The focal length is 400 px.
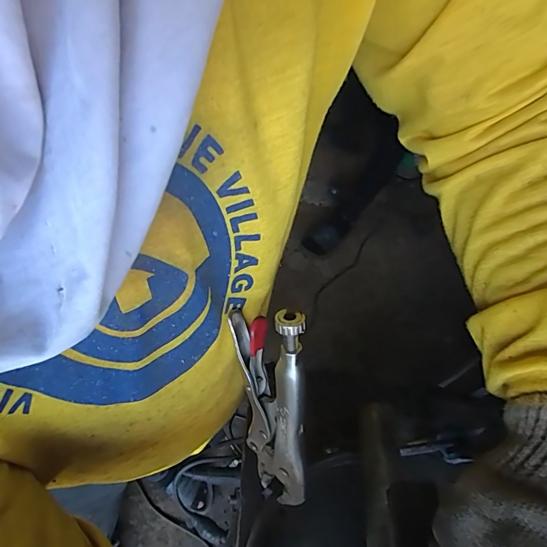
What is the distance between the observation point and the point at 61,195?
0.452 feet

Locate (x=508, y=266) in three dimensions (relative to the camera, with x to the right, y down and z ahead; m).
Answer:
(0.122, -0.001, 0.235)

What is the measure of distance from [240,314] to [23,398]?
13.1 cm

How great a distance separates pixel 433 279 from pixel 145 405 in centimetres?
152.3

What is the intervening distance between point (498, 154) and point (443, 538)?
202 mm

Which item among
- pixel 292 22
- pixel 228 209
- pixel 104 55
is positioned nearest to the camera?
pixel 104 55

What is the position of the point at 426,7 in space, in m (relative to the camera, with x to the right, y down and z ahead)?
(0.067, -0.120, 0.211)

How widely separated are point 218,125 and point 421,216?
1.70 metres

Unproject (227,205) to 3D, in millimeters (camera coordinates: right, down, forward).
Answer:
(-24, -31, 195)

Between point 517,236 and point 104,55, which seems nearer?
point 104,55

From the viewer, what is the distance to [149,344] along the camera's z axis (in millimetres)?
208

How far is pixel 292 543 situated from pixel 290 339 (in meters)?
0.20

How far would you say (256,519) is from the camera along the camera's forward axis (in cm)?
30.5

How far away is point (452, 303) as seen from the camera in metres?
1.52

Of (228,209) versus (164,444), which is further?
(164,444)

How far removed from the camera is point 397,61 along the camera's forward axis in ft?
0.80

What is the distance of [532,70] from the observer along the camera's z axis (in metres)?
0.23

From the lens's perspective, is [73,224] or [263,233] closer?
[73,224]

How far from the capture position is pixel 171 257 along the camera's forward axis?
18.9cm

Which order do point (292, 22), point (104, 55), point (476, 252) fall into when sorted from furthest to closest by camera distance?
point (476, 252) > point (292, 22) > point (104, 55)

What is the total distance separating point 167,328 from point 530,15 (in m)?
0.23

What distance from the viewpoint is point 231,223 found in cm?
20.3

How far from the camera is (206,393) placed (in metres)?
0.25
